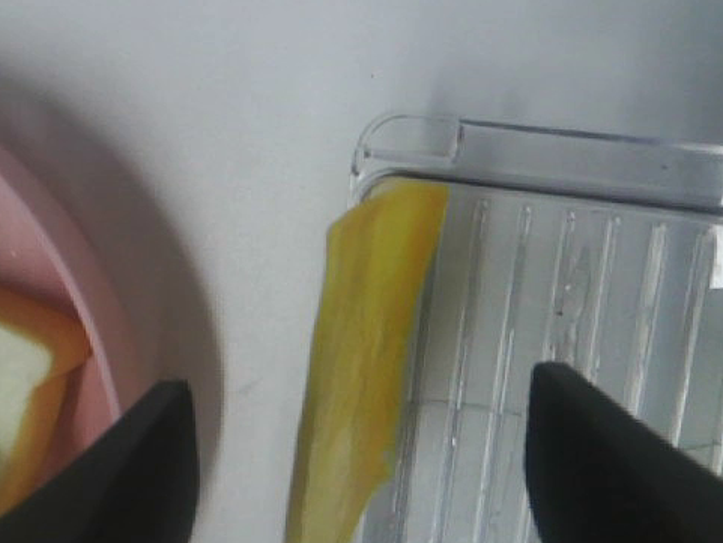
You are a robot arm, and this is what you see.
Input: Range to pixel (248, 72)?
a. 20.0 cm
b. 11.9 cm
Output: a.
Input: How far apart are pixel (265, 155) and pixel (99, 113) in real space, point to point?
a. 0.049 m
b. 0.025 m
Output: a.
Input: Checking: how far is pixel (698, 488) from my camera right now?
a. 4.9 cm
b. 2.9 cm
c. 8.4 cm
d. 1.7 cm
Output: c.
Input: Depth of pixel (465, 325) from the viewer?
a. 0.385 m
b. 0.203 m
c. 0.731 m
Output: b.
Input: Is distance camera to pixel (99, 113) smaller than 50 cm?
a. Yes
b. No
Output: a.
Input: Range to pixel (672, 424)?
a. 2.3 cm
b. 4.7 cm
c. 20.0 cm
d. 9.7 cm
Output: c.
